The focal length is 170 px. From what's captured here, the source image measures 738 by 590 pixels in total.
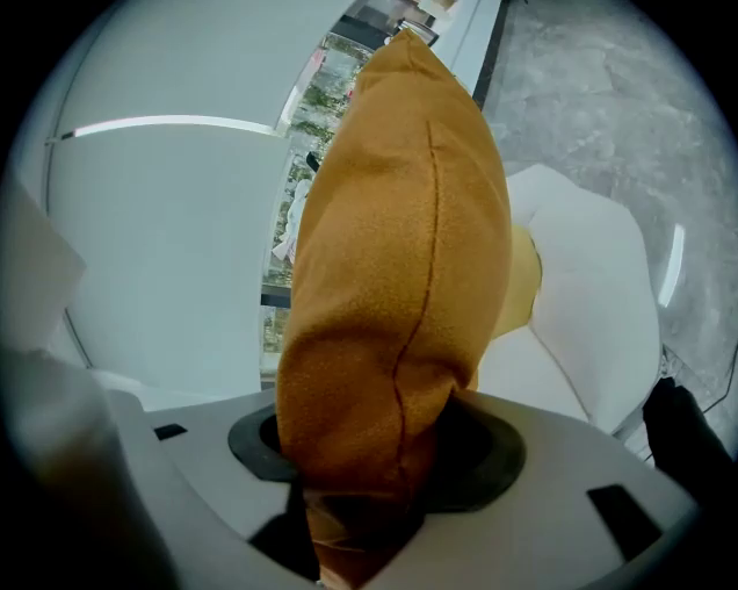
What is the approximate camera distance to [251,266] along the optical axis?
2.504 ft

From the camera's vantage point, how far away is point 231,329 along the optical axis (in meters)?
0.86

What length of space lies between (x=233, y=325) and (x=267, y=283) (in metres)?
0.32

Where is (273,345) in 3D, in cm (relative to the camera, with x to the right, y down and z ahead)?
(-76.0, 39.8, 126.1)

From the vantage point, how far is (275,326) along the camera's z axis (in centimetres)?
118.2

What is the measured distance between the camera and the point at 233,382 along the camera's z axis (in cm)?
102.3

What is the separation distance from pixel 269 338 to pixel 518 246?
1.48 meters

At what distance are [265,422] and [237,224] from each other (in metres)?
0.89

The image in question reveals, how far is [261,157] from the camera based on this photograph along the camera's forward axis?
56.2 centimetres

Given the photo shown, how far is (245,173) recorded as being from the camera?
0.57 meters

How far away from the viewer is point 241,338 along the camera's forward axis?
0.91 m

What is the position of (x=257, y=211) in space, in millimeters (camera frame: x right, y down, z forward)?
(-500, -371, 665)

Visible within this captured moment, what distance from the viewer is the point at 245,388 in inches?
42.78

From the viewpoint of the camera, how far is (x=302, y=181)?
578mm

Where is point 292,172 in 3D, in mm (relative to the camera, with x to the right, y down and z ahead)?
(-425, -682, 818)

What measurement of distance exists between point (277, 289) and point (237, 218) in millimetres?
460

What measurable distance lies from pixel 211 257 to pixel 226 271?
3.92 inches

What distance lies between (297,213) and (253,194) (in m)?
0.26
